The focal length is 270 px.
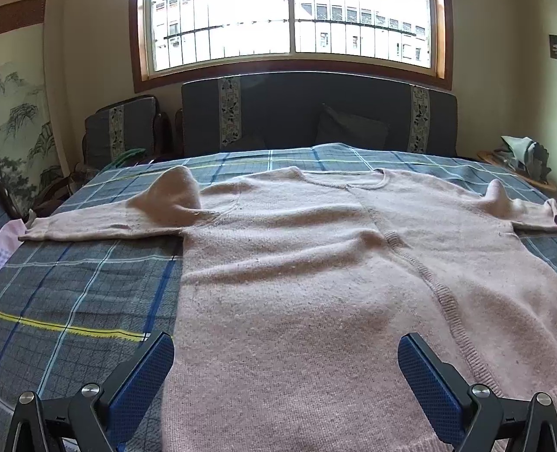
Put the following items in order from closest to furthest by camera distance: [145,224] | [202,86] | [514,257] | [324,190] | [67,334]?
[67,334], [514,257], [145,224], [324,190], [202,86]

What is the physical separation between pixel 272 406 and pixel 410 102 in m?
1.521

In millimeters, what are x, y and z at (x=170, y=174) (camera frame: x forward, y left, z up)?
(365, 158, 78)

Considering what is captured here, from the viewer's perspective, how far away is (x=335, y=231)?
1.006 feet

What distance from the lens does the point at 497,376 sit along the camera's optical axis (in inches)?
4.78

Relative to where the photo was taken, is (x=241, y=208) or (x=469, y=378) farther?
(x=241, y=208)

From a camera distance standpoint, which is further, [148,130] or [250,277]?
[148,130]

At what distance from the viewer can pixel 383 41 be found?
55.25 inches

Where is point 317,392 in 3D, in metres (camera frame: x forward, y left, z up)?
(0.144, -0.024, -0.105)

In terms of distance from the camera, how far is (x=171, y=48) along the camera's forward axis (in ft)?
4.835

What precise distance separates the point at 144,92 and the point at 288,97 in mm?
942

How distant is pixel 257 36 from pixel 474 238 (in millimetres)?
1785

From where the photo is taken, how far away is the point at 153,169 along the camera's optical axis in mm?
611

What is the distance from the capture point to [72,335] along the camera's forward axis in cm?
18.7

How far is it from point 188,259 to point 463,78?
1.932 metres

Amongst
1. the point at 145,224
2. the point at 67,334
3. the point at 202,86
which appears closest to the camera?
the point at 67,334

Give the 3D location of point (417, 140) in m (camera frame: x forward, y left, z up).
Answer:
(1.282, -0.761, 0.495)

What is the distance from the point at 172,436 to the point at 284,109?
1393 mm

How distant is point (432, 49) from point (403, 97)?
0.641 metres

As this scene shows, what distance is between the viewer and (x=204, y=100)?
1.309 m

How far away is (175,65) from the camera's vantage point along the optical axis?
1.546m

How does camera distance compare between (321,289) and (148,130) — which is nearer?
(321,289)

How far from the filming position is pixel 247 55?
1.486 metres
